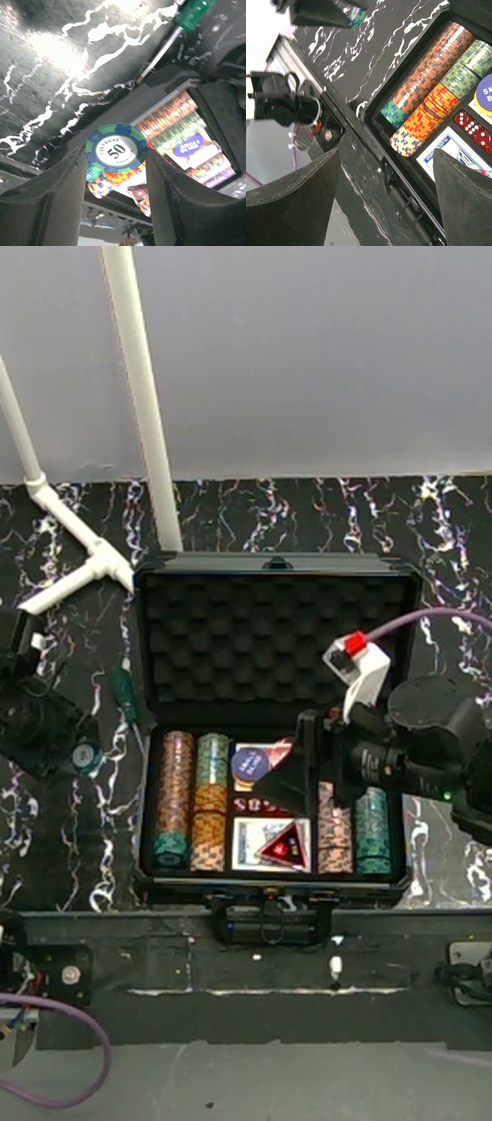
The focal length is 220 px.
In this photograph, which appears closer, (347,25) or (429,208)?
(429,208)

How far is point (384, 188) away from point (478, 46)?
0.829ft

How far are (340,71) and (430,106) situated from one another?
0.26m

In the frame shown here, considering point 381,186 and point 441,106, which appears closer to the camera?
point 441,106

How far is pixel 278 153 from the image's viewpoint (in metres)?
0.59

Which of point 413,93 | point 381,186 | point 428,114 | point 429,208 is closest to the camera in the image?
point 429,208

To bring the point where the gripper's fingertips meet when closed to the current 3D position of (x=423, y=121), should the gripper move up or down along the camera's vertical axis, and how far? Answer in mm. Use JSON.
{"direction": "up", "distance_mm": 23}

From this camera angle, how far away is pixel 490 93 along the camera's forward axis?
249 millimetres

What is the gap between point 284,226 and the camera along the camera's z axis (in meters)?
0.07

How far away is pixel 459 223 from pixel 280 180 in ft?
0.26

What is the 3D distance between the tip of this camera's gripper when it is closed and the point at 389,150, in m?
0.17

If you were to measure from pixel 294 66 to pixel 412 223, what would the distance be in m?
0.50

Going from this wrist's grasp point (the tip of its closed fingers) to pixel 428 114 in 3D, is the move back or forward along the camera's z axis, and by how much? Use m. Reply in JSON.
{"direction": "forward", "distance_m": 0.137}

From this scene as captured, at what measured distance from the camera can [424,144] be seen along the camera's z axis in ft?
1.00

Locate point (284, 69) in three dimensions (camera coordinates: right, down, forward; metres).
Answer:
(-0.237, -0.149, 0.648)

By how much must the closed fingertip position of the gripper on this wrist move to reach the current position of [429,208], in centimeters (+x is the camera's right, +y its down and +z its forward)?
(6.2, 8.3, 11.3)

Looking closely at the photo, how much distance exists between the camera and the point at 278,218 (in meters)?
0.07

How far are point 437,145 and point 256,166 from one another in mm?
565

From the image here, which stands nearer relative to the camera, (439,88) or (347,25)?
(439,88)

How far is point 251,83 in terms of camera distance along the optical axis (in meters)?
0.39

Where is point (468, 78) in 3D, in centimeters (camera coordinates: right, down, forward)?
(12.1, -5.5, 26.2)

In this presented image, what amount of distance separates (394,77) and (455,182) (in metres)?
0.26

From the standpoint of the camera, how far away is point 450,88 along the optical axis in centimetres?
27.1

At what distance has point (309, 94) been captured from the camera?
0.54 meters

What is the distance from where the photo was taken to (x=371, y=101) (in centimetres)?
34.7

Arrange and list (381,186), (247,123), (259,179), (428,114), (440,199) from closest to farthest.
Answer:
(440,199) → (428,114) → (381,186) → (259,179) → (247,123)

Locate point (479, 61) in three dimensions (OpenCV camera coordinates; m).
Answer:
(0.132, -0.074, 0.254)
